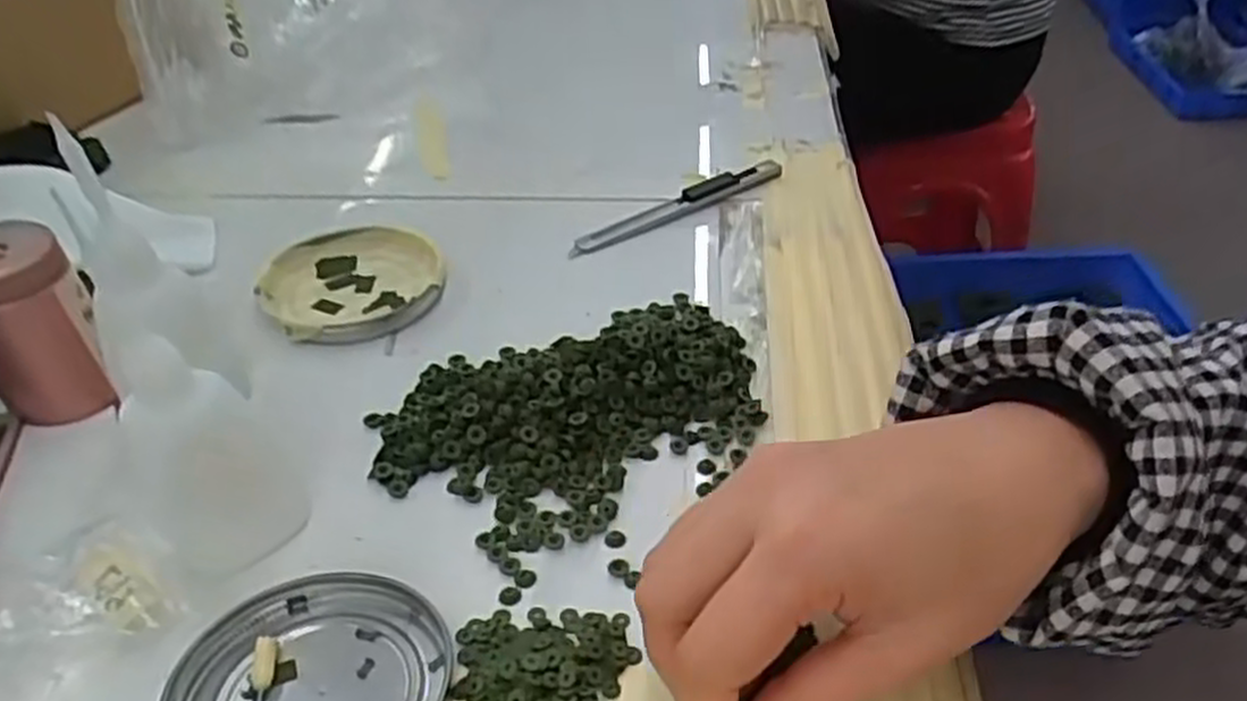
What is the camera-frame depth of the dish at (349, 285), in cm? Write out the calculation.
Edge pixels: (259, 305), (444, 262)
Actual size parallel to the image plane ≈ 8.8 cm
Size in pixels = √((444 - 259)² + (305 - 262)²) = 190 px
Focal length ≈ 900 px
Distance = focal length × actual size / size in pixels = 900 × 8.8 / 190 = 41.7 cm
